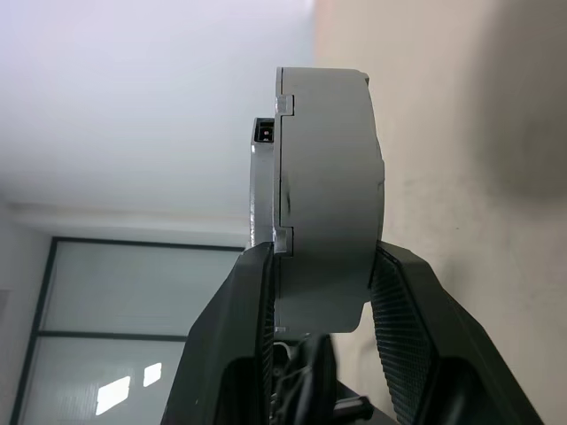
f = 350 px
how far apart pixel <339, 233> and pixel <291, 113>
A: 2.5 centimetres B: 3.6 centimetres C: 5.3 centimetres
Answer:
B
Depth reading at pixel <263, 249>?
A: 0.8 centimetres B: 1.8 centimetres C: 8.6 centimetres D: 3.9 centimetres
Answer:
C
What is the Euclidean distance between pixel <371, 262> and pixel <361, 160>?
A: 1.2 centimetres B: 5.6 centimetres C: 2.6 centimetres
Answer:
C
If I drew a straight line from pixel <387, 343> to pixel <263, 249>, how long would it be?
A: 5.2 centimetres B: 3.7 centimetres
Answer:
B
